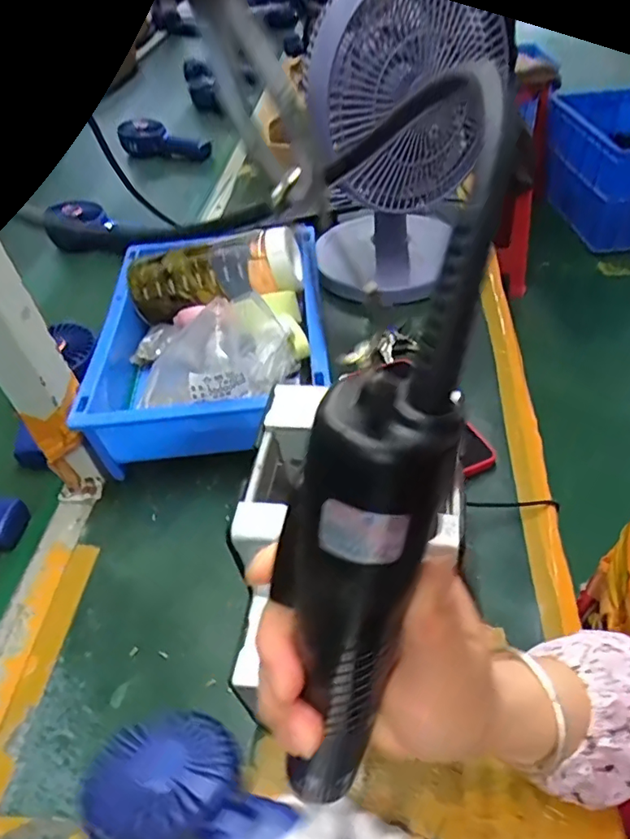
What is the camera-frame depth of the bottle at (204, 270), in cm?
57.4
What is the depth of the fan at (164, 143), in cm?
97.1
